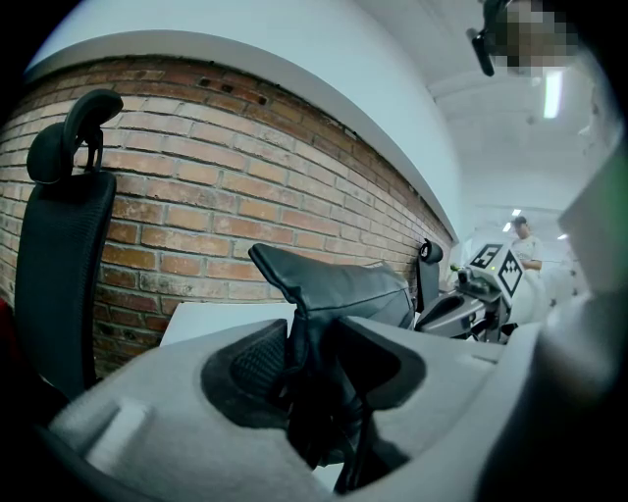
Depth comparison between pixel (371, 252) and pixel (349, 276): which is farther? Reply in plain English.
Pixel (371, 252) sits farther back.

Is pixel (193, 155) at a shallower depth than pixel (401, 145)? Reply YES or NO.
YES

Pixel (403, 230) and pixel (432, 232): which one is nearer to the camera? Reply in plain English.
Pixel (403, 230).

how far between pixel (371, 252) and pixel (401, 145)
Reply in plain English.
About 50.7 cm.

